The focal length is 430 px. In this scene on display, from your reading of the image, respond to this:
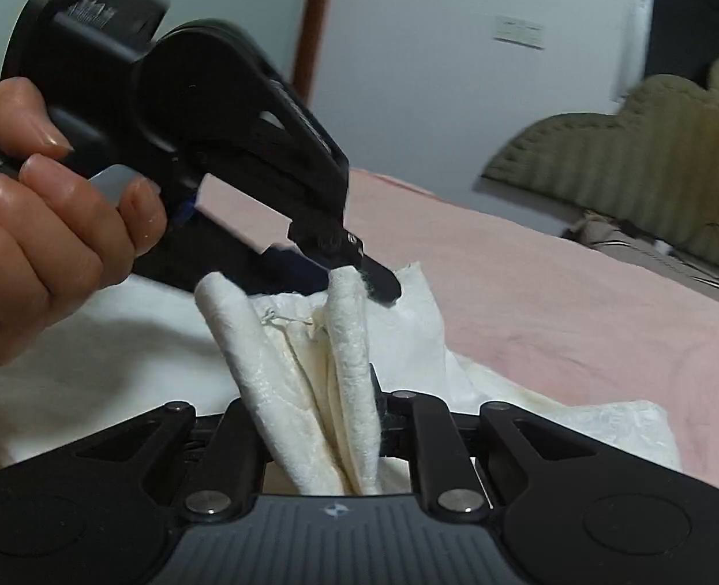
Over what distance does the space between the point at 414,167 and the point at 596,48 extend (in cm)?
79.5

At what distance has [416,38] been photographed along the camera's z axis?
1336 millimetres

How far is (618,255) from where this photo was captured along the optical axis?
0.93m

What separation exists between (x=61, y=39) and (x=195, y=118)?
0.06 meters

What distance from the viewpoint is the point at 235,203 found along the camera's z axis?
1.532 ft

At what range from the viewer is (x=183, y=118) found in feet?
0.38

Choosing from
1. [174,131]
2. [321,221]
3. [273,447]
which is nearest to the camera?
[273,447]

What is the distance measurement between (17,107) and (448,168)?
1.46 metres

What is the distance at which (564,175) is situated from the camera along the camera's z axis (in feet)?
4.07

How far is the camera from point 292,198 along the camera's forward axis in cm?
13.6

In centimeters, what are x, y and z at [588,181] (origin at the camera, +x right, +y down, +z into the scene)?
(73.3, -34.8, 120.6)

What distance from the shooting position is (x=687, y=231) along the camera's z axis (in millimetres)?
1081

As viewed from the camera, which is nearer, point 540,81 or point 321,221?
point 321,221

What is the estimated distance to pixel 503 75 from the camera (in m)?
1.26

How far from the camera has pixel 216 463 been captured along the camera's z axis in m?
0.07

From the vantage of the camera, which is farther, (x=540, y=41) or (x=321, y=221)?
(x=540, y=41)

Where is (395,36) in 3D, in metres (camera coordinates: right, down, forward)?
(0.139, -0.920, 1.360)

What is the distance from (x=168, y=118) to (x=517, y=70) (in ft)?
4.71

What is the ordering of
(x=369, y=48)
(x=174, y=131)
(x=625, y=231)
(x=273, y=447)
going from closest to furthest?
(x=273, y=447)
(x=174, y=131)
(x=625, y=231)
(x=369, y=48)

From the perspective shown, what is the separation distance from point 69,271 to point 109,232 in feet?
0.06

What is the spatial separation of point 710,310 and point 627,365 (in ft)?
1.12

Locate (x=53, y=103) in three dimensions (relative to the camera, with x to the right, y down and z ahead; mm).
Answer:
(-104, -64, 110)

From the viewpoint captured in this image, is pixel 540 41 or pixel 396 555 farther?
pixel 540 41
